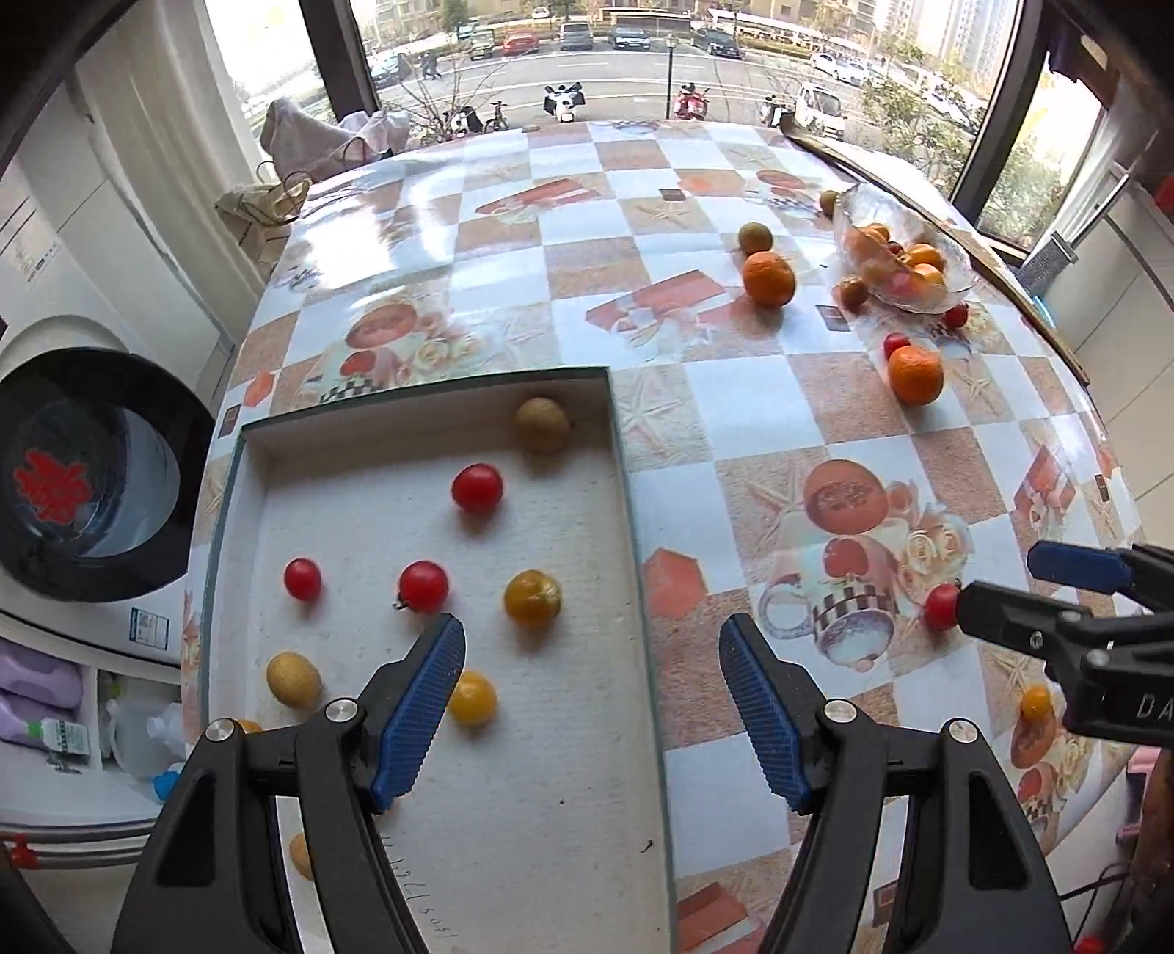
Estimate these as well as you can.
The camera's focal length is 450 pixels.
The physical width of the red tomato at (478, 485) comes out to 23 millimeters.
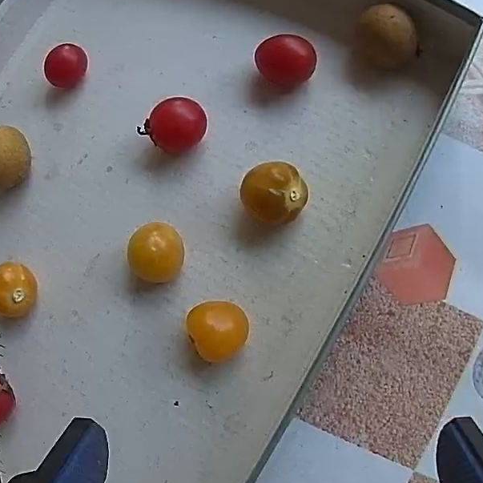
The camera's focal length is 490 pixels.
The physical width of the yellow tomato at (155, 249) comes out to 21 millimeters.
